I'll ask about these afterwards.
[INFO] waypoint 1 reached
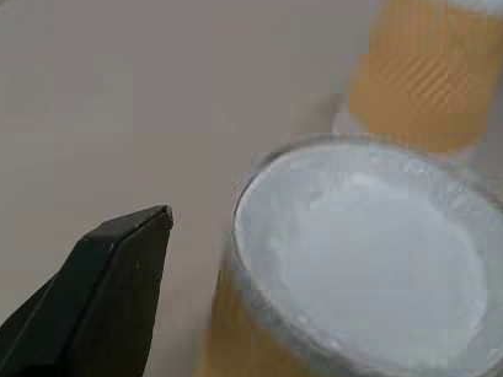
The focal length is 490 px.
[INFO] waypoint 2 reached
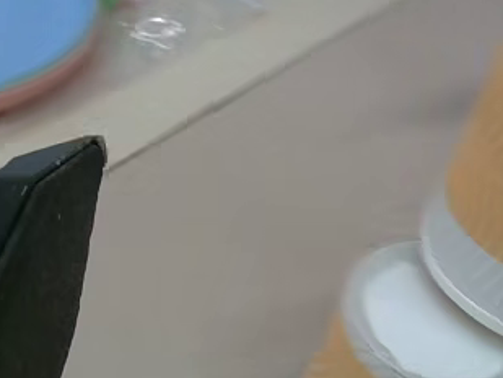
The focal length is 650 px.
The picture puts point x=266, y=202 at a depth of 326 millimeters.
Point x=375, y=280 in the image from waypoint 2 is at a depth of 183 millimeters.
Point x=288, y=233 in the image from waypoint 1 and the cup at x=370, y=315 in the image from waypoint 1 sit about 18 millimeters from each other.
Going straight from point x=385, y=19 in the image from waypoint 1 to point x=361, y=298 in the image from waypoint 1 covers 148 millimeters.
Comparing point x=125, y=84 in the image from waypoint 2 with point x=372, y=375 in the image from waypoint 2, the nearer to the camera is point x=372, y=375 in the image from waypoint 2.
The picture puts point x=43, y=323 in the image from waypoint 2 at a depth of 79 millimeters.
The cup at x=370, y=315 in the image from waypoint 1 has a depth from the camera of 65 millimeters.
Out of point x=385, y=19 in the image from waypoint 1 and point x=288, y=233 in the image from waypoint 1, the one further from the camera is point x=385, y=19 in the image from waypoint 1.
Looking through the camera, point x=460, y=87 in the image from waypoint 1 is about 182 millimeters away.
